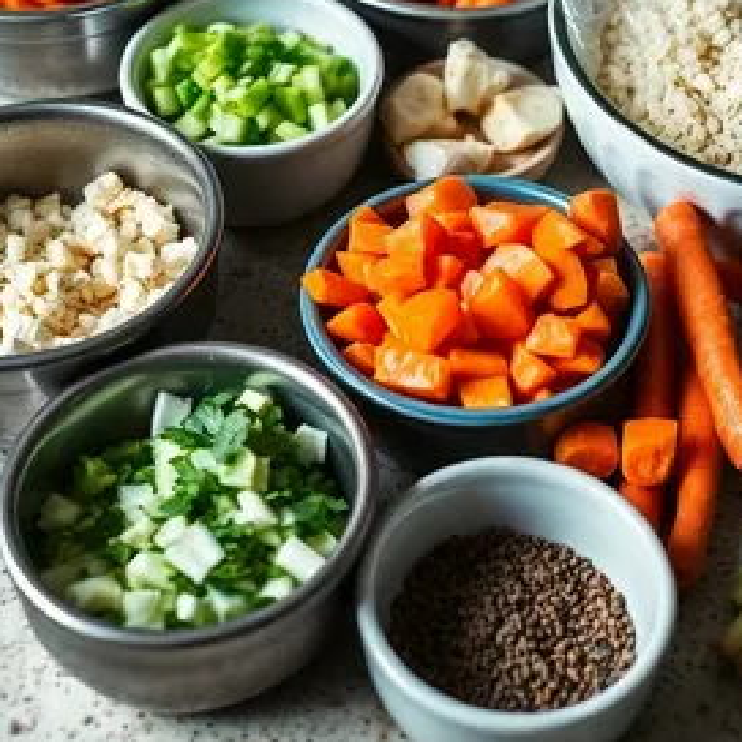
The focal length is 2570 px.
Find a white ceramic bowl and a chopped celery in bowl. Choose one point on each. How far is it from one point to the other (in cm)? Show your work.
White ceramic bowl: at (546, 519), depth ≈ 104.1 cm
Chopped celery in bowl: at (192, 516), depth ≈ 101.1 cm
Offset in the image plane ≈ 14.1 cm
Depth offset = 104.1 - 101.1 = 3.0 cm
Straight-line distance = sqrt(offset in the image plane^2 + depth offset^2) = sqrt(14.1^2 + 3.0^2) = 14.4 cm
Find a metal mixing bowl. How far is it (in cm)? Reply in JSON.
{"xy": [184, 650], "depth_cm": 94.7}
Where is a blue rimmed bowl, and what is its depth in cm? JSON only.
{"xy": [454, 424], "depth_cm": 103.9}
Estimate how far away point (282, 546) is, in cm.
99.6
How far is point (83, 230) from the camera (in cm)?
115.0
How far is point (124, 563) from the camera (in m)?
1.001
